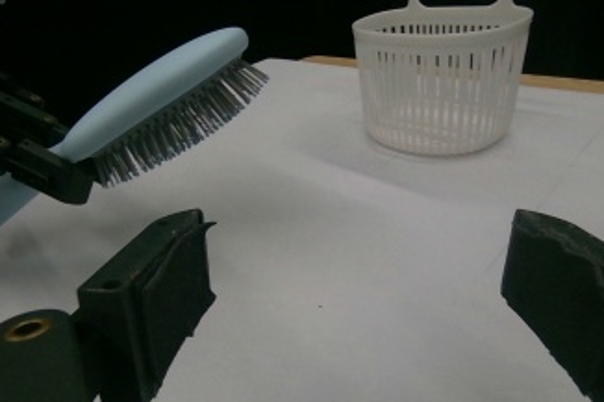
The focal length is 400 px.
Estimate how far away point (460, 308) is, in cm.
19.8
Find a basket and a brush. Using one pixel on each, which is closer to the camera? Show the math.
Basket: at (440, 54), depth ~ 27.0 cm
Brush: at (184, 97), depth ~ 21.4 cm
Comparison: 21.4 < 27.0
Closer: brush
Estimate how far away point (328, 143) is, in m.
0.375
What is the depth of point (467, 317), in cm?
19.3
